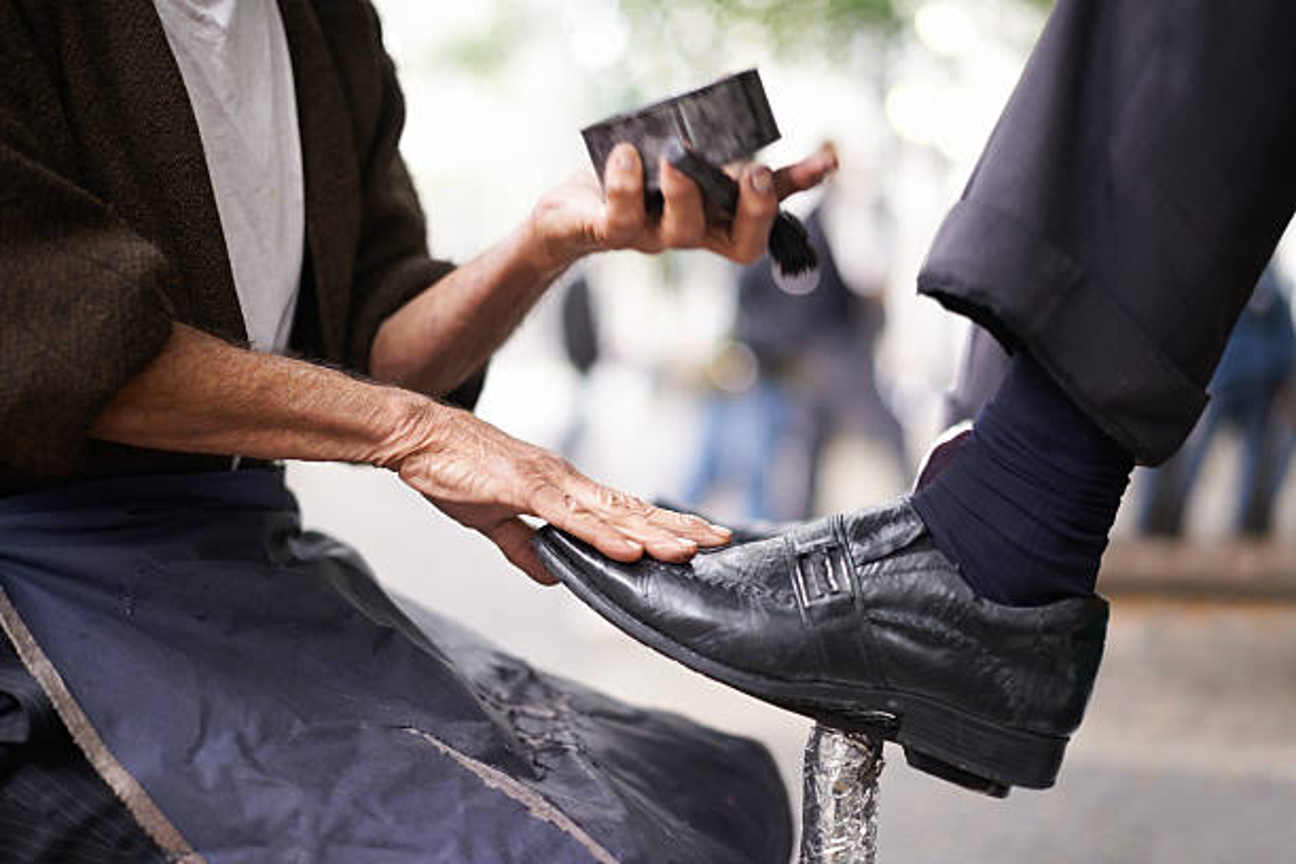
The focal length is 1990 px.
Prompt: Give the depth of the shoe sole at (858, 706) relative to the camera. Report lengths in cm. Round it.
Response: Roughly 100 cm.

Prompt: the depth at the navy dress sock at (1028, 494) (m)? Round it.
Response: I'd estimate 1.00 m.

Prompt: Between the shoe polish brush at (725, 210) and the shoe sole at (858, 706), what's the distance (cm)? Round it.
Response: About 27 cm apart.

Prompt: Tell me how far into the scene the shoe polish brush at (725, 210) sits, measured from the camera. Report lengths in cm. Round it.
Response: 106 cm from the camera.

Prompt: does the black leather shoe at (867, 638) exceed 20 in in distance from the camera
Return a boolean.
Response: true

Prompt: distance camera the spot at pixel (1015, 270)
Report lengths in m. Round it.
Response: That's 0.96 m.

